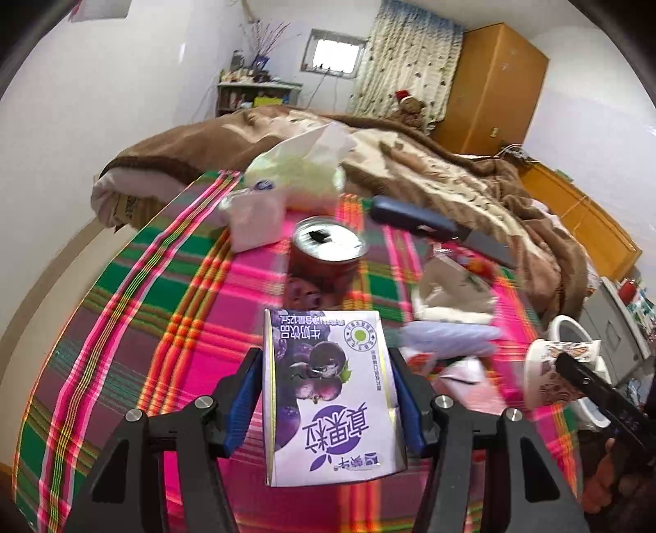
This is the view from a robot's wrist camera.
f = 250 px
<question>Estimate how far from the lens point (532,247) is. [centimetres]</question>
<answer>Estimated at 68.0 cm.</answer>
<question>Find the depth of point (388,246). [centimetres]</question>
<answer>Looks like 32.9 cm.</answer>
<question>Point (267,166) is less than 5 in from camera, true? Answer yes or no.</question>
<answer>no</answer>
